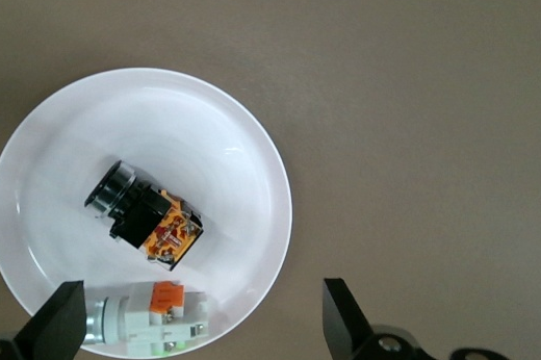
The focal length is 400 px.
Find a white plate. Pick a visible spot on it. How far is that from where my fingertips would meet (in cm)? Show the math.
Where the fingertips would meet: at (203, 286), depth: about 16.4 cm
White plate: at (159, 120), depth: about 25.5 cm
Forward = object depth - fingertip depth = 25.5 - 16.4 = 9.1 cm
Right of the fingertips: about -3.4 cm
Down from the fingertips: about -7.2 cm
Distance = sqrt(forward^2 + right^2 + down^2) = sqrt(9.1^2 + (-3.4)^2 + (-7.2)^2) = 12.1 cm
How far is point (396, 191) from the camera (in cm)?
28.1
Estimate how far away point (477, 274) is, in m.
0.294
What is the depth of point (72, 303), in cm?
13.7
